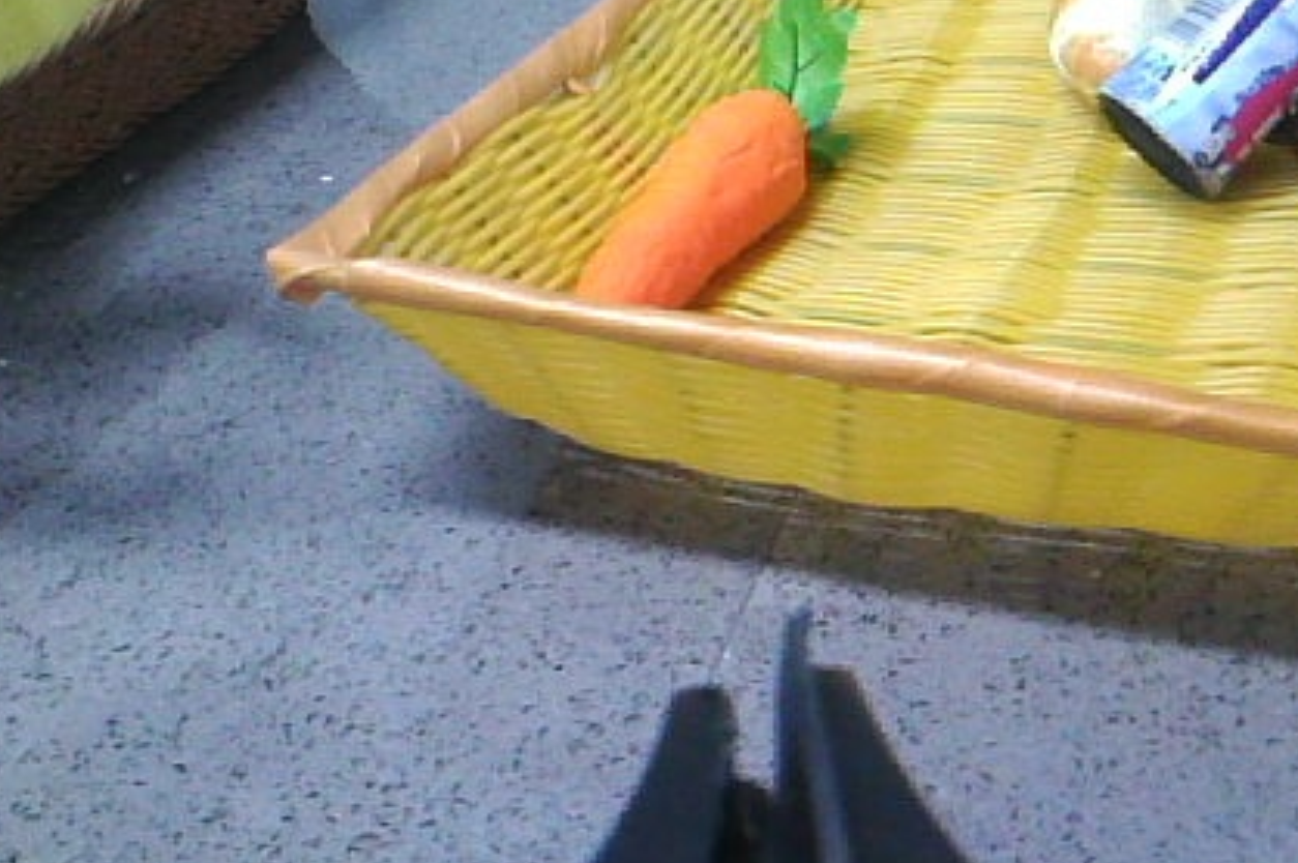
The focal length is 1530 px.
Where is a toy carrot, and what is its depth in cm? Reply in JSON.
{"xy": [731, 175], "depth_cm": 44.3}
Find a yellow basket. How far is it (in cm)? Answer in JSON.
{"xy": [1001, 324], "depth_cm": 42.6}
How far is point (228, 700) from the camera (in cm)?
34.2
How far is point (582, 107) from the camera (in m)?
0.463
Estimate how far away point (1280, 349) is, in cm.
40.8
